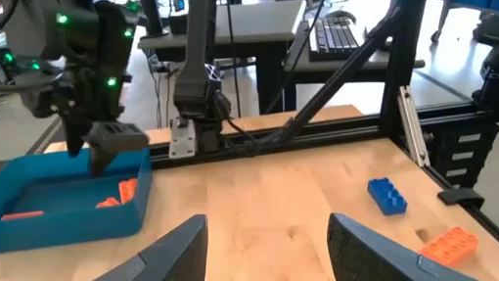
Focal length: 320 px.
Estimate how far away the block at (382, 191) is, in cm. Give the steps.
Real size ~ 6.6 cm
Endpoints: (373, 179), (399, 213)
Size in the image = sqrt((399 - 373)**2 + (213 - 179)**2) = 43 px
Distance = focal length * real size / size in the image = 320 * 6.6 / 43 = 49.1 cm
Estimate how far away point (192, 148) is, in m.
0.626
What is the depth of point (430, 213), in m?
0.457
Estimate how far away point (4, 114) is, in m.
3.311
